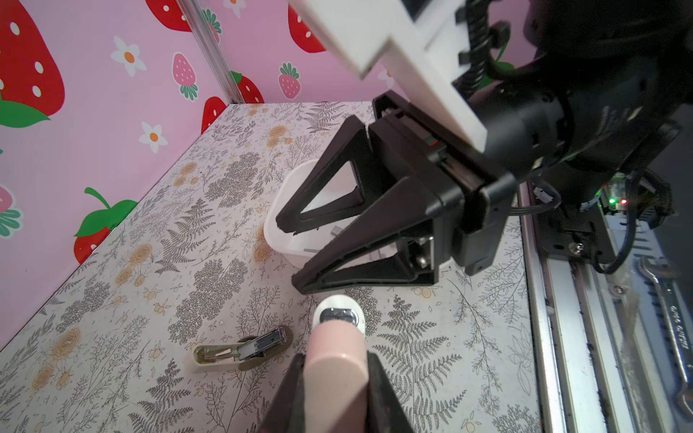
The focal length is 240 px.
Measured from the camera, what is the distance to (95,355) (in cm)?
34.1

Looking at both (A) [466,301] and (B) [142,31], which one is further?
(B) [142,31]

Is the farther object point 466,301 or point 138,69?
point 138,69

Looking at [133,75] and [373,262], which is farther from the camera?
[133,75]

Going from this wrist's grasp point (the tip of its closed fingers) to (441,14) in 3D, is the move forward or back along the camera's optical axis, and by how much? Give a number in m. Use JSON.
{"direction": "back", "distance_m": 0.020}

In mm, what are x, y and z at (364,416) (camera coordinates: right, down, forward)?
(9, 56, 77)

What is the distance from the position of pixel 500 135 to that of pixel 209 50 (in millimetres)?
794

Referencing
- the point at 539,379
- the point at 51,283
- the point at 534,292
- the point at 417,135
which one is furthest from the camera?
the point at 51,283

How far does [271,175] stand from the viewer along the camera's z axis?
19.31 inches

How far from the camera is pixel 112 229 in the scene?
515 mm

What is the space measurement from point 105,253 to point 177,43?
49.0 cm

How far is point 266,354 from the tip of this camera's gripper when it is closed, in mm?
228

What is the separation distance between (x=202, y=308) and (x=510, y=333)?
39.2 cm

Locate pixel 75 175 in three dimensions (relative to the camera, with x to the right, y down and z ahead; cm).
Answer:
(-49.0, -9.1, 45.5)

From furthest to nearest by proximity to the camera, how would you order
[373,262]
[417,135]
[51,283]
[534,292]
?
[51,283], [534,292], [373,262], [417,135]

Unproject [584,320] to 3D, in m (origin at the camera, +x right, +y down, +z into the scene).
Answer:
(0.268, 0.095, 0.261)

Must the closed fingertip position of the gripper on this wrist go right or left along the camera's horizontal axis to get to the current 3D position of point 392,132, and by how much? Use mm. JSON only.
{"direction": "right", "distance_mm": 30}

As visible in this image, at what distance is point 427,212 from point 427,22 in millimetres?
58

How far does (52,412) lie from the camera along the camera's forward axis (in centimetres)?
30.6

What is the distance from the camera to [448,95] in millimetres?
90

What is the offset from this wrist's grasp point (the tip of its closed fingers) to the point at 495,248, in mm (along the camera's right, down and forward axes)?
(78, -41, 24)

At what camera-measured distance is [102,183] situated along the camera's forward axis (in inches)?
19.39

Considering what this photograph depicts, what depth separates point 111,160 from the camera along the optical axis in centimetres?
50.2

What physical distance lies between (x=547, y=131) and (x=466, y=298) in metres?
0.217

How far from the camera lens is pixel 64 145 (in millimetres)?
437

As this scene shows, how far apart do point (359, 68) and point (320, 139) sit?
0.472 meters

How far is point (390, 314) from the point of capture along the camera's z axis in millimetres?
295
